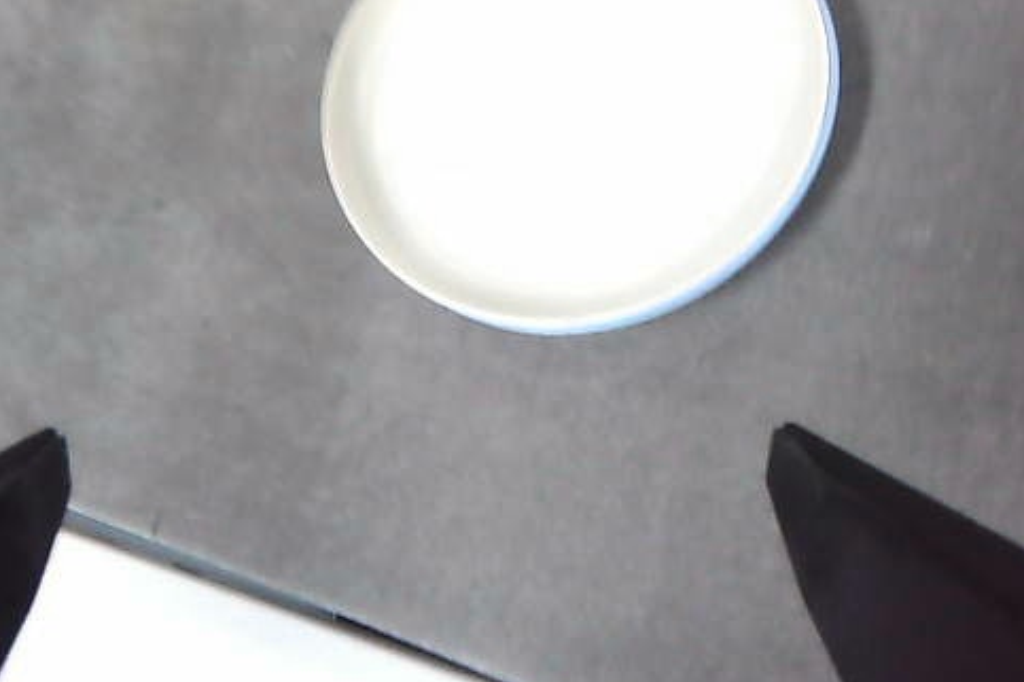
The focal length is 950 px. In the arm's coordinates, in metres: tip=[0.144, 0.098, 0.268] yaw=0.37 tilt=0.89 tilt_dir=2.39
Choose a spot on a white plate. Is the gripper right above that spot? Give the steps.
White plate: pixel (577, 102)
Spot straight below the gripper: (756, 577)
Offset right in the image ≈ -0.047 m
Offset up in the image ≈ 0.190 m
Image right, in the arm's axes = (cos(yaw), sin(yaw)) = (cos(0.37), sin(0.37)) = (0.932, 0.362)
Image up, in the arm's axes = (-sin(yaw), cos(yaw)) = (-0.362, 0.932)
Move = offset right · image right + offset up · image up = -0.047 · (0.932, 0.362) + 0.190 · (-0.362, 0.932) = (-0.113, 0.160) m
New position = tip + move = (0.144, 0.098) + (-0.113, 0.160) = (0.031, 0.258) m
Length of the move = √((-0.113)² + 0.160²) = 0.196 m
Lined up (within 0.02 m)? 0.196 ≥ 0.02, so no
